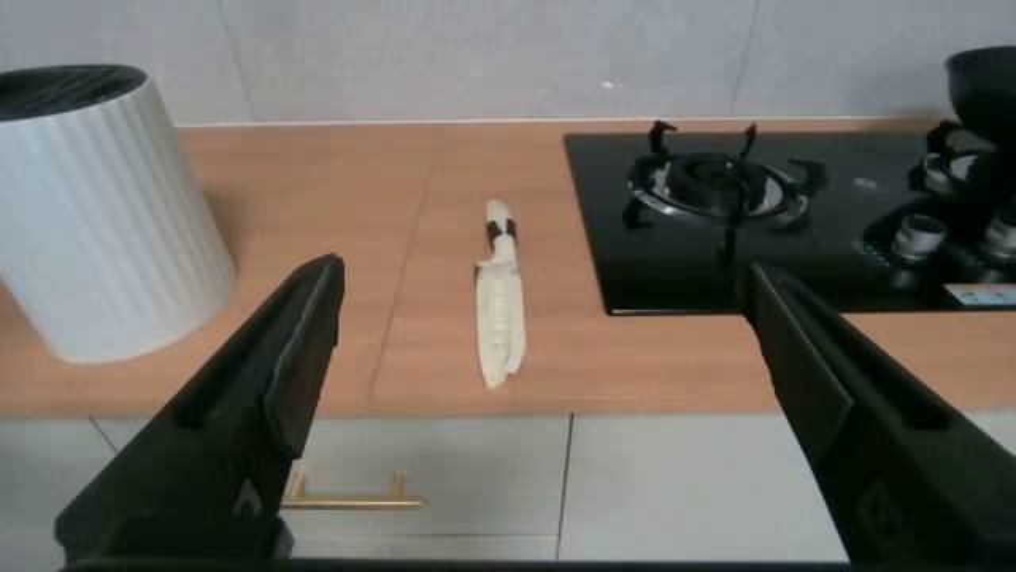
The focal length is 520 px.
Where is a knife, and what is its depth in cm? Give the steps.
Location: (499, 297)
Endpoints: (475, 295), (522, 293)
Size in the image = √((522 − 475)² + (295 − 293)²) = 47 px
True size ≈ 4.5 cm
Distance = focal length × true size / size in the image = 520 × 4.5 / 47 = 49.8 cm
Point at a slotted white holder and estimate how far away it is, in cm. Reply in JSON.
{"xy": [96, 207], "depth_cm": 36.2}
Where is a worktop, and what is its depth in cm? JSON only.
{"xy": [318, 189], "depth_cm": 67.4}
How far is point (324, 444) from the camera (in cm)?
46.3
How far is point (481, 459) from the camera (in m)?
0.498
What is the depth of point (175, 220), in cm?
41.8
